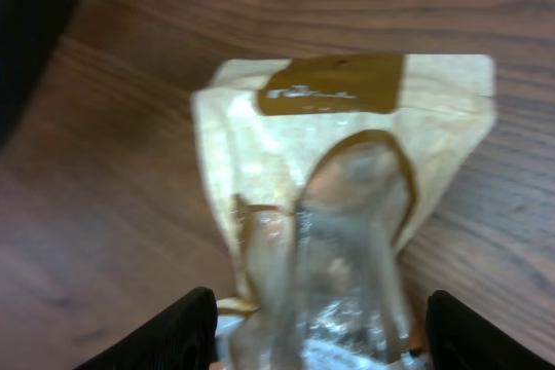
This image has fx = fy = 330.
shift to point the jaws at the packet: 0.007 m to the right, 0.027 m up
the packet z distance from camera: 0.152 m
